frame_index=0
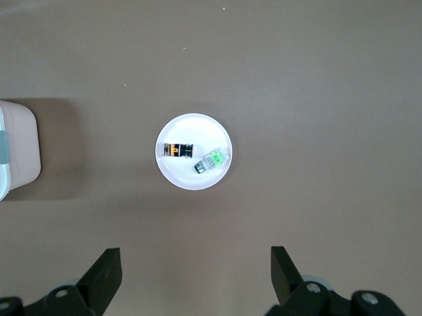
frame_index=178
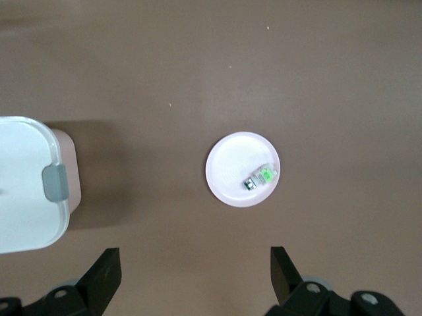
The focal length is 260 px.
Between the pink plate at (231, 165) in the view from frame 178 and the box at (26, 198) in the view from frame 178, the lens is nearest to the box.
